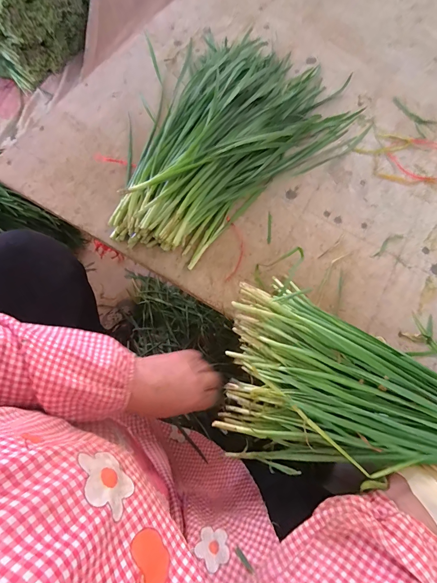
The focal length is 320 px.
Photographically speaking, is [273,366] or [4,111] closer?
[273,366]

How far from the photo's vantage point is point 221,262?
0.46 meters

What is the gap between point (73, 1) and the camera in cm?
97.9

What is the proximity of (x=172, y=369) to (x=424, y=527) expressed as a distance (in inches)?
10.24

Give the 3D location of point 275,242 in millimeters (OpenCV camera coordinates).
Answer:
(84, -72, 469)

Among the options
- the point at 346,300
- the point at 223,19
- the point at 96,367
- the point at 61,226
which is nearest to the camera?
the point at 96,367

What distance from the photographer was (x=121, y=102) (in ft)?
1.78

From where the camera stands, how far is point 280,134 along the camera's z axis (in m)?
0.51

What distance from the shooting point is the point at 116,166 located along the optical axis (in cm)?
49.6

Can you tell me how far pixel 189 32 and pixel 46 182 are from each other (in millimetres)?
418

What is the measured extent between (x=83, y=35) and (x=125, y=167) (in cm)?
93.8

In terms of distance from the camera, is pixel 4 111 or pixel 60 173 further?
pixel 4 111

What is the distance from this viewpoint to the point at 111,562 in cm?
18.4

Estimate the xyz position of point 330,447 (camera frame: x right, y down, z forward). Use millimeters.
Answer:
(105, 146, 298)

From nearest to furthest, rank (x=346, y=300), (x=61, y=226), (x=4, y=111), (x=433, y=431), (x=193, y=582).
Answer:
(x=193, y=582), (x=433, y=431), (x=346, y=300), (x=61, y=226), (x=4, y=111)

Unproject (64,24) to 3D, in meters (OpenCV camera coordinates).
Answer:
(-0.488, -0.844, 1.002)

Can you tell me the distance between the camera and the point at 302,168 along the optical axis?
0.51m

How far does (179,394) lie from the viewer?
35.2 cm

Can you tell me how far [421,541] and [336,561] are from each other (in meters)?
0.07

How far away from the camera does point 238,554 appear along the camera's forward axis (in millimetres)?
298

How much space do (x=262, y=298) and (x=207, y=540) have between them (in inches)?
9.78

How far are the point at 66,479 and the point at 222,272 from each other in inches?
12.26

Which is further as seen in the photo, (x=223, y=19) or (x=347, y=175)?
(x=223, y=19)
